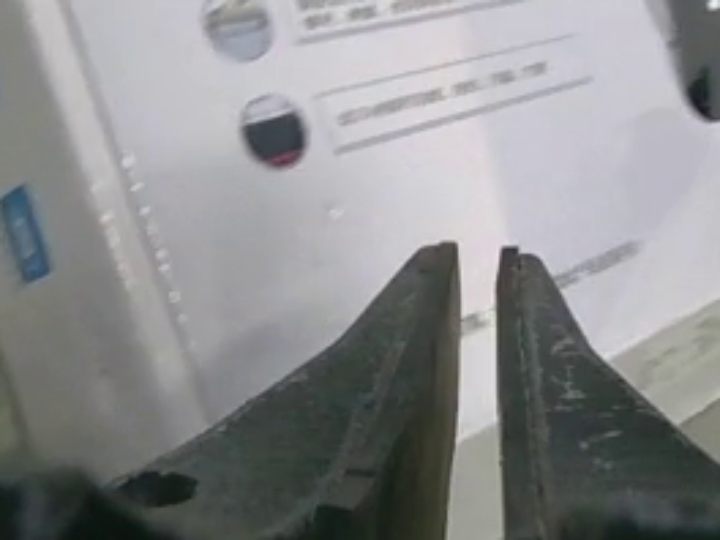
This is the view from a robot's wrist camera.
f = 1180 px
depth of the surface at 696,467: 7.9 centimeters
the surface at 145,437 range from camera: 19.7 centimeters
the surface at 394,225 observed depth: 21.8 centimeters
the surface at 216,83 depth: 20.2 centimeters
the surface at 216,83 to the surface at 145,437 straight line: 5.9 centimeters
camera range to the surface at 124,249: 19.0 centimeters
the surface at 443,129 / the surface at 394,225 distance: 2.4 centimeters
